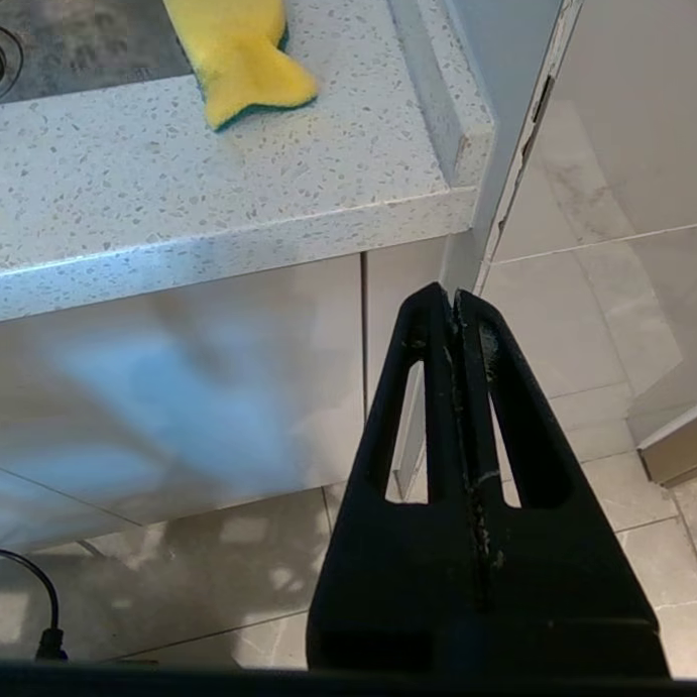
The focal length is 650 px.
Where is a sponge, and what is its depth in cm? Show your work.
Position in the image: (240, 42)
Endpoints: (189, 61), (285, 29)
Apparent size = √((285 − 189)² + (61 − 29)²) = 101 px
Real size ≈ 5.5 cm
Distance from the camera = focal length × real size / apparent size = 650 × 5.5 / 101 = 35.4 cm
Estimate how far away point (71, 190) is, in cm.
31.5
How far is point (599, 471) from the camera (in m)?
1.065
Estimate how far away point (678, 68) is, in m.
0.258
